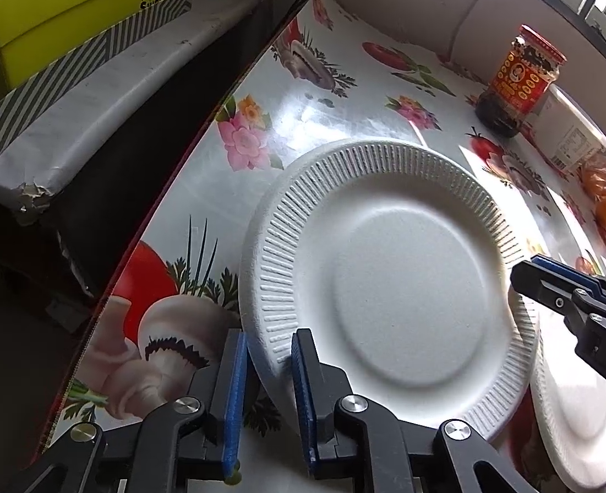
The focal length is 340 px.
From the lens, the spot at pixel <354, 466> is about 6.6 cm away.
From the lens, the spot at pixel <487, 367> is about 15.0 cm away.
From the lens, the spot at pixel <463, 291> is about 17.4 cm away.
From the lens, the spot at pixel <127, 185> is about 27.7 cm away.
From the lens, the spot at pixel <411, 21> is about 42.4 cm away.
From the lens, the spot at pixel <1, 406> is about 48.2 cm away.
